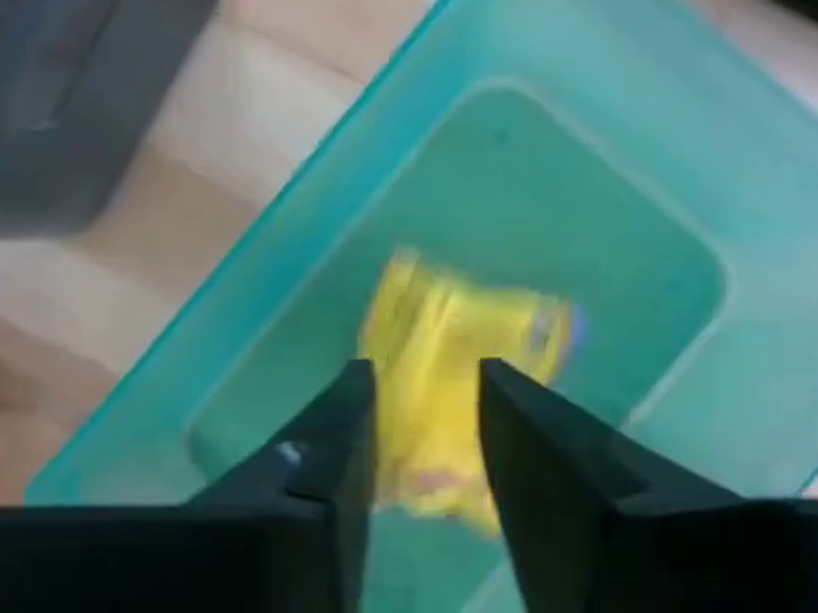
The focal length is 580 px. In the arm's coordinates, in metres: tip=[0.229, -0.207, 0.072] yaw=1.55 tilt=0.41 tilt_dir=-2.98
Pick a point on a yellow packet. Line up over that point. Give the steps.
Yellow packet: pixel (445, 393)
Where the gripper would land: (438, 373)
Error right in the picture ≈ 0.002 m
Error up in the picture ≈ -0.005 m
Picture right, in the arm's axes = (cos(yaw), sin(yaw)) = (cos(1.55), sin(1.55)) = (0.021, 1.000)
Picture up, in the arm's axes = (-sin(yaw), cos(yaw)) = (-1.000, 0.021)
Move = error right · picture right + error up · picture up = 0.002 · (0.021, 1.000) + (-0.005) · (-1.000, 0.021) = (0.005, 0.002) m
Goal = tip + move = (0.229, -0.207) + (0.005, 0.002) = (0.234, -0.205) m
Distance to move = √(0.005² + 0.002²) = 0.005 m
Already lined up (within 0.02 m)? 0.005 < 0.02, so yes
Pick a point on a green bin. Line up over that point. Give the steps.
Green bin: pixel (785, 228)
Where the gripper would land: (438, 373)
Error right in the picture ≈ 0.113 m
Error up in the picture ≈ 0.043 m
Picture right, in the arm's axes = (cos(yaw), sin(yaw)) = (cos(1.55), sin(1.55)) = (0.021, 1.000)
Picture up, in the arm's axes = (-sin(yaw), cos(yaw)) = (-1.000, 0.021)
Move = error right · picture right + error up · picture up = 0.113 · (0.021, 1.000) + 0.043 · (-1.000, 0.021) = (-0.041, 0.114) m
Goal = tip + move = (0.229, -0.207) + (-0.041, 0.114) = (0.188, -0.093) m
Distance to move = √((-0.041)² + 0.114²) = 0.121 m
Already lined up (within 0.02 m)? 0.121 ≥ 0.02, so no
